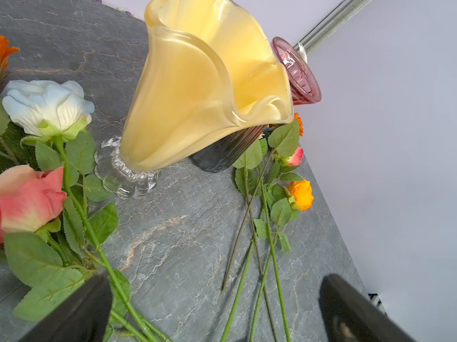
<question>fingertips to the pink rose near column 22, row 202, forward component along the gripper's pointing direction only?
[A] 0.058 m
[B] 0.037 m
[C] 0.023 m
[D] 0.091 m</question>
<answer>[D]</answer>
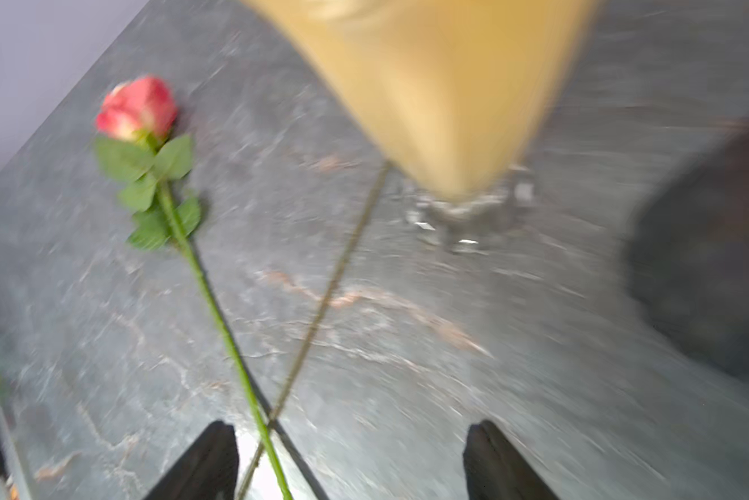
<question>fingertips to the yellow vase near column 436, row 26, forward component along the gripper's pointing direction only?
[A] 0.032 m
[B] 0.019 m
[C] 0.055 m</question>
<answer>[A]</answer>
